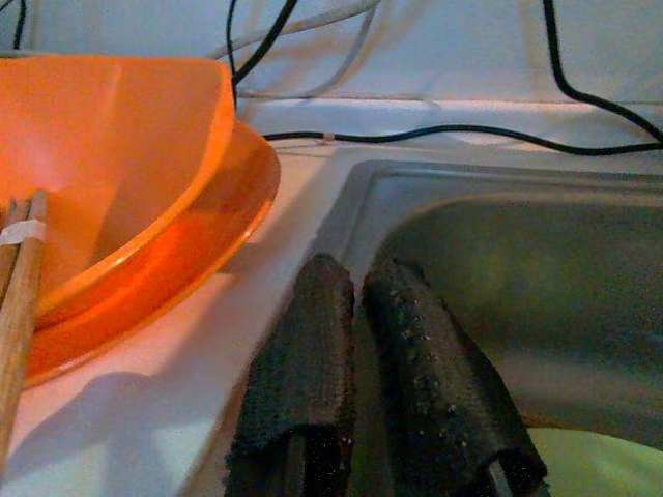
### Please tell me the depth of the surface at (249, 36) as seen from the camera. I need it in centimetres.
35.0 cm

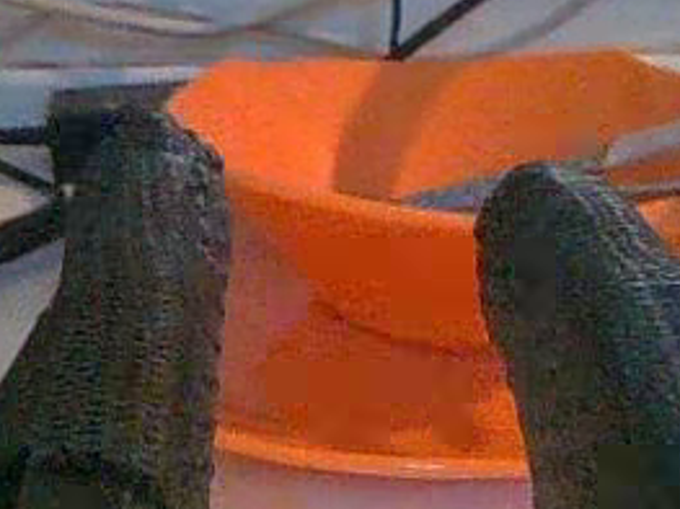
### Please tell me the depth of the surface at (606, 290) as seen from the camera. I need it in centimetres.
7.9 cm

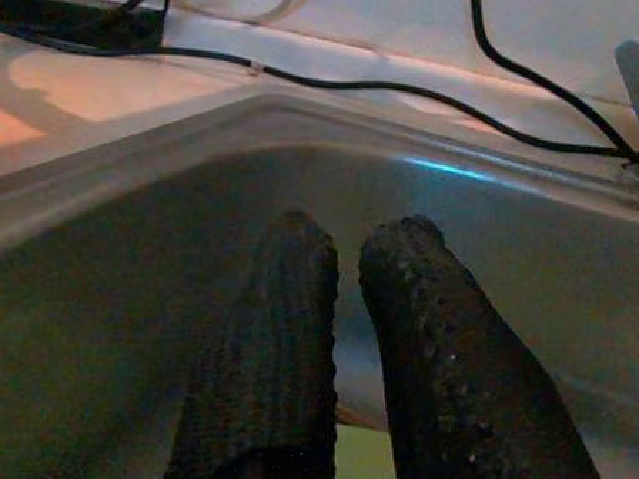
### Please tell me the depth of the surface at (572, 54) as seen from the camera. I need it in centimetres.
37.0 cm

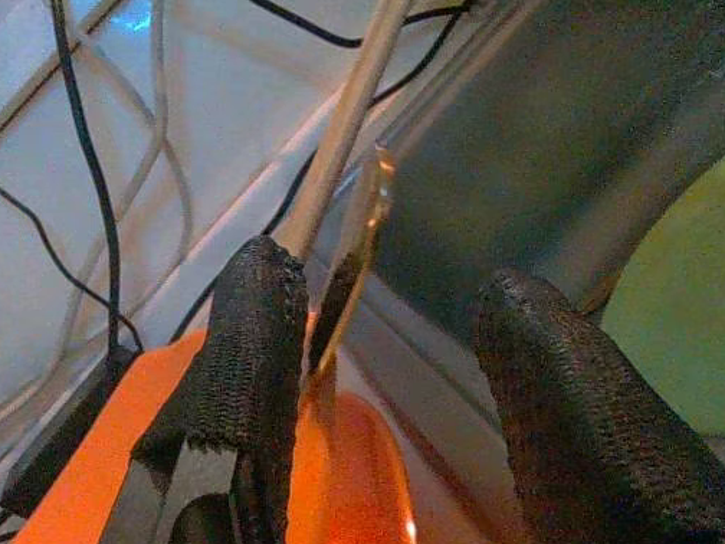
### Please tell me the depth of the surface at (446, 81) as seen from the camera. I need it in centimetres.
41.6 cm

